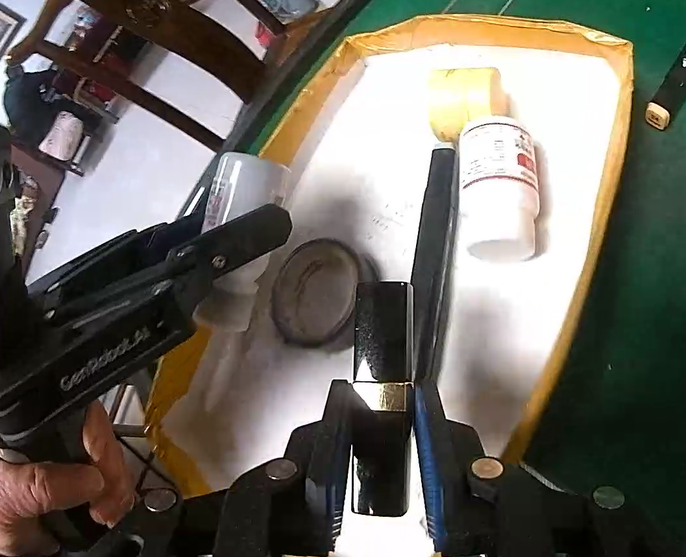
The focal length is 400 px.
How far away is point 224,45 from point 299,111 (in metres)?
0.641

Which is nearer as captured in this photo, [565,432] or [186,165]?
[565,432]

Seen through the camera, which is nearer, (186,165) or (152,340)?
(152,340)

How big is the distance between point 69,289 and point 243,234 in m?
0.090

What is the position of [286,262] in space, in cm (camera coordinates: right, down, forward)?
(-3.1, -0.9, 21.9)

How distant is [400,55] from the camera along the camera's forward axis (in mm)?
228

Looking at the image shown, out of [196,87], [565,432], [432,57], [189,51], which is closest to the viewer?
[565,432]

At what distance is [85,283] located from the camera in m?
0.160

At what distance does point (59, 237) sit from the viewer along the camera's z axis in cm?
287.7

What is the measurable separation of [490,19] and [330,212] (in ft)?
0.464

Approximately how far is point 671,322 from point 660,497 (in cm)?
7.6

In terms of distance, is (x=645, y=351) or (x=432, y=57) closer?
(x=645, y=351)

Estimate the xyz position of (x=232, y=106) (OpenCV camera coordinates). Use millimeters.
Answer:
(-560, -840, 1784)

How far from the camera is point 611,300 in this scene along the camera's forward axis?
0.469 ft

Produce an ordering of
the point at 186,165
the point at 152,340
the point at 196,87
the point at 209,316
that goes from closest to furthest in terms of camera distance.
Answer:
the point at 152,340, the point at 209,316, the point at 186,165, the point at 196,87

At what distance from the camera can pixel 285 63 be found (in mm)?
306

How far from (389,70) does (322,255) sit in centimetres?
13.5

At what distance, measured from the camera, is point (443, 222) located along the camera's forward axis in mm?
182

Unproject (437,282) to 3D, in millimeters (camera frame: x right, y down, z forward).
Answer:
(42, 2, 176)

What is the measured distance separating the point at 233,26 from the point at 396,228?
2697mm

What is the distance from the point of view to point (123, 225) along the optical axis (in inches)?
81.87

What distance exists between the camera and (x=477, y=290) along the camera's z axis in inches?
6.75

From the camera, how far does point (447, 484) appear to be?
0.070 metres
